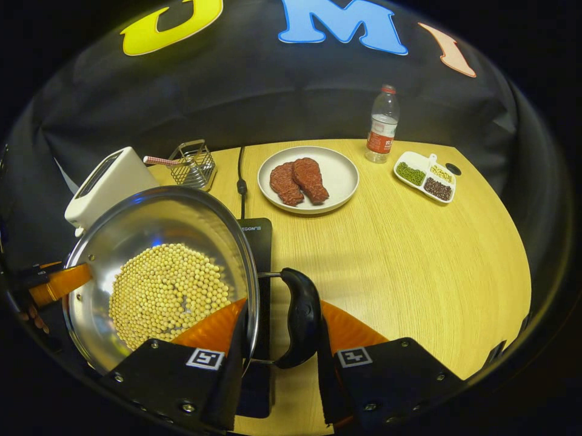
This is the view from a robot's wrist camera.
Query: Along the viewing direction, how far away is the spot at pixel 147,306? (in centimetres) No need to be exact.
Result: 16
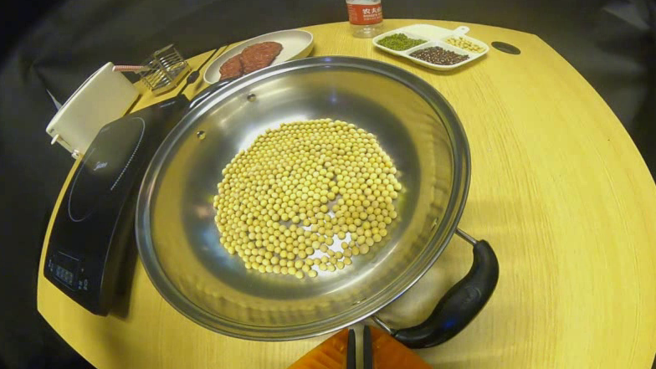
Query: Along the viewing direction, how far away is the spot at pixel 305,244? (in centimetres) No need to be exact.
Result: 20
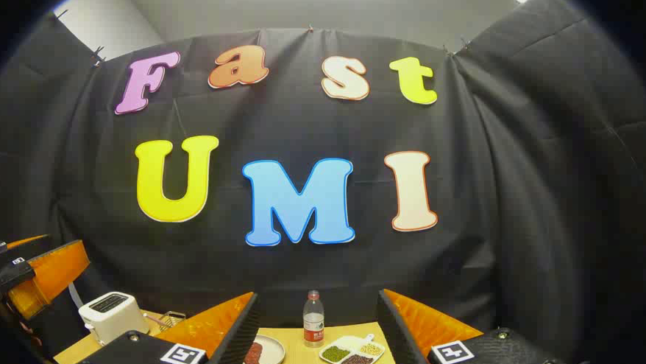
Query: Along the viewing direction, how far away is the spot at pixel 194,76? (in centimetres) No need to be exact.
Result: 73
